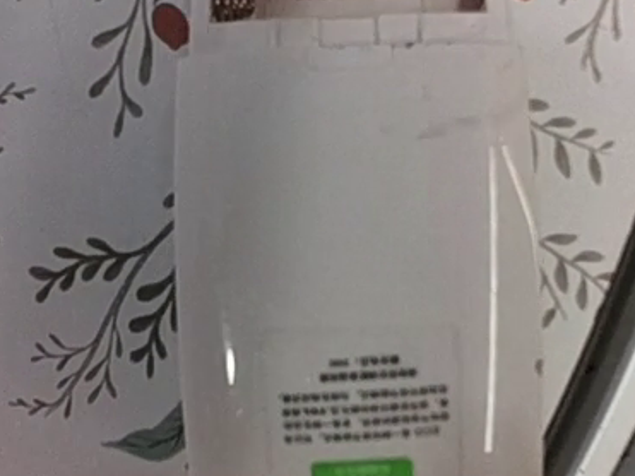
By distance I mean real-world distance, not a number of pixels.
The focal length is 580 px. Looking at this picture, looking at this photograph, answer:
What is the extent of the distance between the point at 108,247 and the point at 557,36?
101 millimetres

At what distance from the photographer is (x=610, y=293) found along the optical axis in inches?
4.29

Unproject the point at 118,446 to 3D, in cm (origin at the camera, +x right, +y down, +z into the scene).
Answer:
(-4.8, 5.0, 13.0)

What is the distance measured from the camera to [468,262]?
0.078m

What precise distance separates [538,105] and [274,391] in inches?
2.80

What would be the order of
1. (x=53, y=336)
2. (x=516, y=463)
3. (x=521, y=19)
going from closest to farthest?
(x=516, y=463) → (x=521, y=19) → (x=53, y=336)

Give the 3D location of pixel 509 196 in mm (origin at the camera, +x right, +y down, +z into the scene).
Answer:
(27, -6, 78)

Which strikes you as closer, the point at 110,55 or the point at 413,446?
the point at 413,446

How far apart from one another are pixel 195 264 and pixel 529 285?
0.047m

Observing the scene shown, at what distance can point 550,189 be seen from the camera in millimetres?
107

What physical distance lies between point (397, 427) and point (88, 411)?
0.085 metres

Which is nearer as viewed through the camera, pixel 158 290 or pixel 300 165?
pixel 300 165

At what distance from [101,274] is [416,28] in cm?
8.3

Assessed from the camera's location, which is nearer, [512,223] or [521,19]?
[512,223]

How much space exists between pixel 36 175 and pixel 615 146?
0.400 ft

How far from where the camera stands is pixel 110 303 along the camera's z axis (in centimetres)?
12.3

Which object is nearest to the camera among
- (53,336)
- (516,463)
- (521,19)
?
(516,463)

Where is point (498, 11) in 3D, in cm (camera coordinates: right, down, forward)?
(2.7, -3.5, 8.1)

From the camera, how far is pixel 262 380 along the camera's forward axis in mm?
81

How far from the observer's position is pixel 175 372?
0.124 metres

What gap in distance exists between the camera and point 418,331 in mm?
79

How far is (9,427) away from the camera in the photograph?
134 millimetres

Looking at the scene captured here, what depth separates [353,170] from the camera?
8.0 cm
